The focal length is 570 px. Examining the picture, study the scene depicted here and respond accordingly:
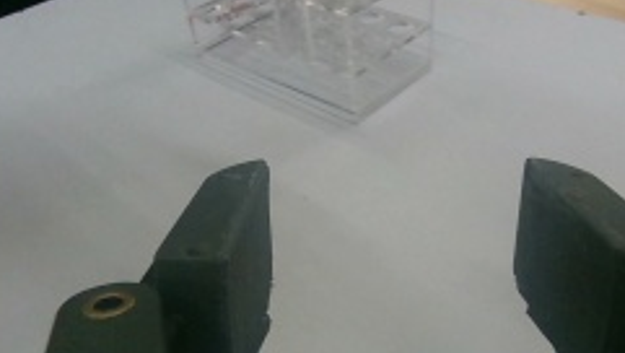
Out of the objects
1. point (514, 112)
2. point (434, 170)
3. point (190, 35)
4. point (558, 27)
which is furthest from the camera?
point (190, 35)

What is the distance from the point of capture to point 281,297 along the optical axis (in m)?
0.25

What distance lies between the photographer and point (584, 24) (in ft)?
1.36

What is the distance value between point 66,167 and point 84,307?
0.947ft

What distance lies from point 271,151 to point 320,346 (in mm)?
136

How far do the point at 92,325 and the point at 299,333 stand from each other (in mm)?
172

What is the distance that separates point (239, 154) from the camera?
13.05 inches

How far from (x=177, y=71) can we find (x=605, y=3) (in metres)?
0.37

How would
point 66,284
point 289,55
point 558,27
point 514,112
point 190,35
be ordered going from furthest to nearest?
point 190,35, point 558,27, point 289,55, point 514,112, point 66,284

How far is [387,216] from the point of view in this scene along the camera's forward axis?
27.9 centimetres

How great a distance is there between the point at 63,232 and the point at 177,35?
0.710ft

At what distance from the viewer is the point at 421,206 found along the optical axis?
28.2 cm

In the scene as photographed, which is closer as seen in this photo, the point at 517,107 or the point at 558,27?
the point at 517,107

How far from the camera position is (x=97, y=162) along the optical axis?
0.34m

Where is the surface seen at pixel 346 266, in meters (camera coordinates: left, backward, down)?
(-0.016, -0.257, 0.041)

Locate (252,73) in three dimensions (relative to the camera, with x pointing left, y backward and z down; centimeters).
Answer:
(4.0, -40.1, -7.1)

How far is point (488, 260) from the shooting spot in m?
0.25

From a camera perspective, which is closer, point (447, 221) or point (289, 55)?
point (447, 221)

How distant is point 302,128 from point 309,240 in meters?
0.10

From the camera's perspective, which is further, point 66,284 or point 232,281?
point 66,284

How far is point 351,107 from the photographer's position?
0.34 m

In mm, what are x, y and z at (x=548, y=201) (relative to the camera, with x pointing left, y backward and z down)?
(-39, -89, 4)

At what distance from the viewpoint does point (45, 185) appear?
325mm
